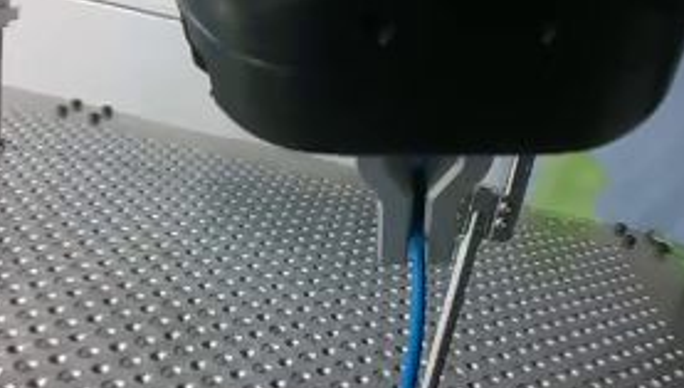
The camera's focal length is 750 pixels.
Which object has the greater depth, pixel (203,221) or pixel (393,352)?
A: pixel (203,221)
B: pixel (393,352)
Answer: A
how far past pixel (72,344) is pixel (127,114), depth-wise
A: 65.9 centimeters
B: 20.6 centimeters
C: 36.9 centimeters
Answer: C
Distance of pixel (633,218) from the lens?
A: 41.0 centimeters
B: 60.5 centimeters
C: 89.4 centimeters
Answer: C
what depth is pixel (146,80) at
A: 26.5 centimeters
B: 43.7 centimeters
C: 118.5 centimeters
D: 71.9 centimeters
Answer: C
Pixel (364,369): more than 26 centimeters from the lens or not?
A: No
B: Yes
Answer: B
